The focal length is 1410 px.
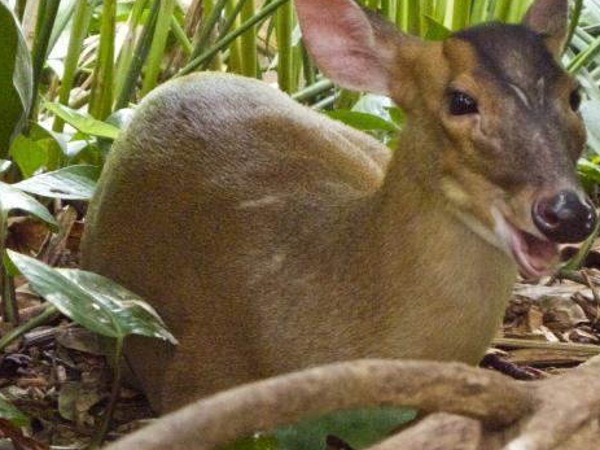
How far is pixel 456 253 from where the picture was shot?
3.11 metres

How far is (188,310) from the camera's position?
3.41 m

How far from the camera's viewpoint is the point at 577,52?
569cm

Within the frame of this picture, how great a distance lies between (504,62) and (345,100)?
1806 millimetres

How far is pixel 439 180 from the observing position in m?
3.13

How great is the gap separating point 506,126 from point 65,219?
1.63 m

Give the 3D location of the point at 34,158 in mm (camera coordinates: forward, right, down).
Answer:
(3485, -654, -163)

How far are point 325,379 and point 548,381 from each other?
1.47ft

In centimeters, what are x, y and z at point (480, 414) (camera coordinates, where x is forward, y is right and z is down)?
(158, 20, 21)

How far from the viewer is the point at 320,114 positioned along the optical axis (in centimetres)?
409

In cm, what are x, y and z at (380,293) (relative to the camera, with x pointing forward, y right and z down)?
(316, 18, 15)

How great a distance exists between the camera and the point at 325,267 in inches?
128

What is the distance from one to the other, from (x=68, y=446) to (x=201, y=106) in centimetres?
105

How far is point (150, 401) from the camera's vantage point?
3529mm

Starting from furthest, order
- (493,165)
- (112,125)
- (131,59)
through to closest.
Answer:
(131,59)
(112,125)
(493,165)

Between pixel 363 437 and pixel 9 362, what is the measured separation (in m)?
1.17

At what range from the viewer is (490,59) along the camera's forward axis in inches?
123

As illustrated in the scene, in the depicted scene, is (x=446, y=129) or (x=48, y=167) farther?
(x=48, y=167)

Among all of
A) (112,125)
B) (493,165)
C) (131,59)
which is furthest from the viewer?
(131,59)

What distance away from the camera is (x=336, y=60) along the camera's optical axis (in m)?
3.44

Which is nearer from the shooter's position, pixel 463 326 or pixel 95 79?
pixel 463 326

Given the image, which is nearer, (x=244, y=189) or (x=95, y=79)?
(x=244, y=189)

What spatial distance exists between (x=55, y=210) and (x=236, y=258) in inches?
48.7
